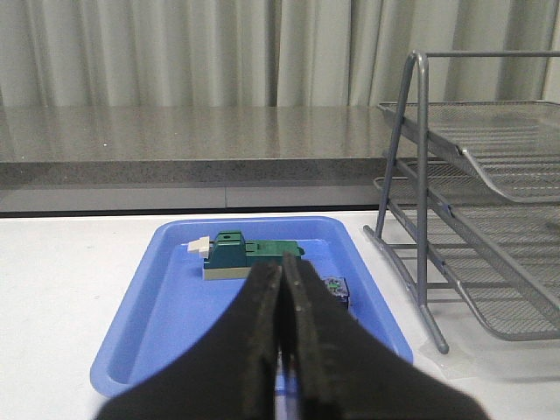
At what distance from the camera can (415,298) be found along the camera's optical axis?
46.5 cm

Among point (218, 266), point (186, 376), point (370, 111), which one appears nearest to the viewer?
point (186, 376)

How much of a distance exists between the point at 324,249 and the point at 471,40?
1.06m

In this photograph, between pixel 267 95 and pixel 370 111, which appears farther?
pixel 267 95

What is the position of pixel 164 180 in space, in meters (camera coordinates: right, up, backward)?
(-0.191, 0.016, -0.709)

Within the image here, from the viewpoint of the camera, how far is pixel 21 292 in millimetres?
504

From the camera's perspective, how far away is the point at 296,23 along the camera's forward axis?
4.171 ft

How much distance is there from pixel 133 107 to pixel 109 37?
0.20m

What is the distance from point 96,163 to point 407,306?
0.51 m

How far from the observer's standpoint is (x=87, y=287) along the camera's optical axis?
20.24 inches

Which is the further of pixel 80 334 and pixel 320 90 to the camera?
pixel 320 90

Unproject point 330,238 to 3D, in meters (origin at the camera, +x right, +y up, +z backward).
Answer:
(0.070, -0.068, -0.610)

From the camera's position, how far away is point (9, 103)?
122.7 centimetres

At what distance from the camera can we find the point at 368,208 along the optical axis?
0.75 meters

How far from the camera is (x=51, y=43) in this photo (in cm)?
119.0

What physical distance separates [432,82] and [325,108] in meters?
0.35

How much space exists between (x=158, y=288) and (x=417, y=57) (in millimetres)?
381

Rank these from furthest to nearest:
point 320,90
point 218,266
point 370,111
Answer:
point 320,90
point 370,111
point 218,266

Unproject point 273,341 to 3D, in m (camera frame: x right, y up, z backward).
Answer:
(-0.002, -0.031, -0.089)

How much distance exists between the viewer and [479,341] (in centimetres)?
42.4

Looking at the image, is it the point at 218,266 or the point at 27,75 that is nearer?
the point at 218,266

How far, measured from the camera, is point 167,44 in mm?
1247

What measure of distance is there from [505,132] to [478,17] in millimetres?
880
